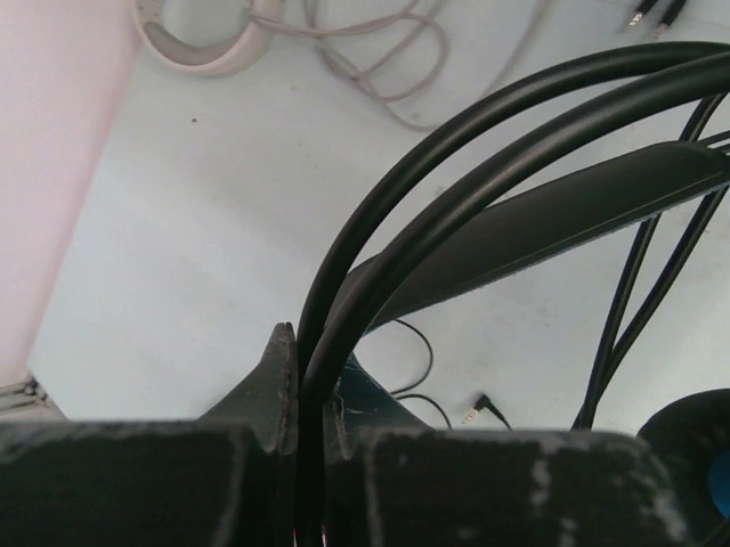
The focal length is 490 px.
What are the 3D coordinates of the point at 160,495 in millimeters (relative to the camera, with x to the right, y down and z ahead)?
(-13, 14, 30)

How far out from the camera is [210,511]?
0.030 m

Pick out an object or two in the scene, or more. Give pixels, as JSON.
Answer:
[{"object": "thin double headband", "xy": [473, 154]}]

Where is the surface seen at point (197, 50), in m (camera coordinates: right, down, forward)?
(-0.173, -0.230, 0.490)

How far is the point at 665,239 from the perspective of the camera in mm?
350

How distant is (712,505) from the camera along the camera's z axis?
0.171 m

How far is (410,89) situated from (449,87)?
0.035m

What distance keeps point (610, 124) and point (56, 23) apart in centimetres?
61.2

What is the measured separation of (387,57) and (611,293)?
0.270 metres

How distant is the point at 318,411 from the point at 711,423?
17.3 centimetres

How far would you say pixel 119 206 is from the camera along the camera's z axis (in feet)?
1.951

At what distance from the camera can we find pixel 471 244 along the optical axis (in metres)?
0.107

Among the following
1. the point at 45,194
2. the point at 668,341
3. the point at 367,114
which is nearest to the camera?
the point at 668,341

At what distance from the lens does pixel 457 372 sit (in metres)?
0.410

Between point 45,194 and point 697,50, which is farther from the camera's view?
point 45,194

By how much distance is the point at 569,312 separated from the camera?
1.230ft

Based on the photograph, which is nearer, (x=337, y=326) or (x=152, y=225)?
(x=337, y=326)

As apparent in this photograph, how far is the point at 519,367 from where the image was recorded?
0.389 metres
